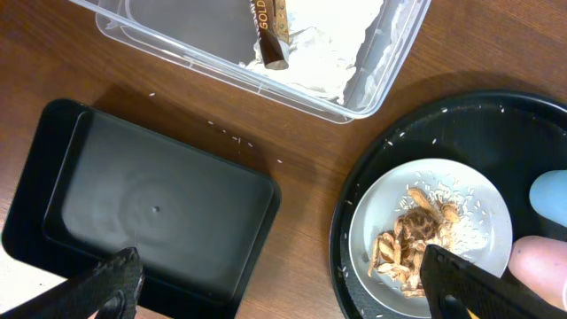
Depth-wise, along the approach, the small black tray at x=120, y=189 lies in front of the fingers by 226 mm.
Relative to the end effector, the small black tray at x=120, y=189 falls on the left.
